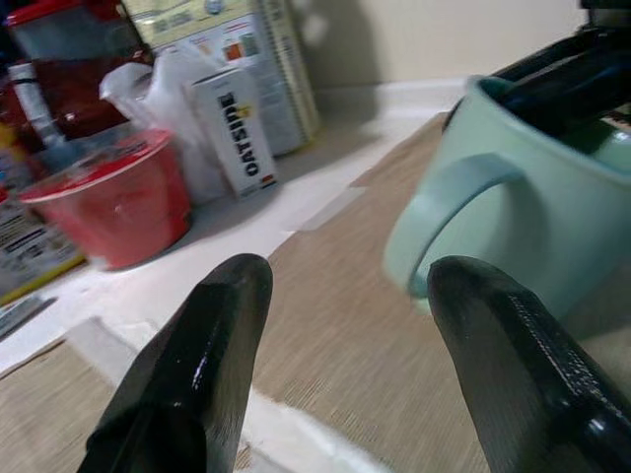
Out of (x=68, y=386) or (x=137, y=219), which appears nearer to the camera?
(x=68, y=386)

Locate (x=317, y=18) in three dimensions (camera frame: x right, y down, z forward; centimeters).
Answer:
(0.0, -25.6, 47.1)

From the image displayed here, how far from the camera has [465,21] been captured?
1.219ft

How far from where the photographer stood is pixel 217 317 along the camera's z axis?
6.9 centimetres

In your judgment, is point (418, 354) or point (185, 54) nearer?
point (418, 354)

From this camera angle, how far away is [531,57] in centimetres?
18.6

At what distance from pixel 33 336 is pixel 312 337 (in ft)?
0.76

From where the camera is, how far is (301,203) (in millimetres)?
351

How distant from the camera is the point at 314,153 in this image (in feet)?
1.43

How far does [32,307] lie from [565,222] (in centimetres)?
37.9

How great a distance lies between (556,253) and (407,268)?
5.2 cm

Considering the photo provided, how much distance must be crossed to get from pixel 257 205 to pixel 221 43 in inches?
6.47

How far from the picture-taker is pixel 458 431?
15.2 centimetres

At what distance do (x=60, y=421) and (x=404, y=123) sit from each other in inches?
15.21

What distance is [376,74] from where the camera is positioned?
1.521 ft

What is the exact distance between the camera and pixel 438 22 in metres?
0.39

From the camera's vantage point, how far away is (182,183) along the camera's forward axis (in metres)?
0.36

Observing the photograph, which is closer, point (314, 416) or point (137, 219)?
point (314, 416)

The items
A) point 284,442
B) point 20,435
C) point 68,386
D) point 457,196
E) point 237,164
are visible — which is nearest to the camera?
point 457,196

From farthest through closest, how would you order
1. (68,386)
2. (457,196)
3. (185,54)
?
(185,54) → (68,386) → (457,196)

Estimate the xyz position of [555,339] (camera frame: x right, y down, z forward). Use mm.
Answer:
(37, 17, 63)

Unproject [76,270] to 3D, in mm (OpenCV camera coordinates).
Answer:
(-226, 33, 373)

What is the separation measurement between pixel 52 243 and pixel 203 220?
13.5 centimetres
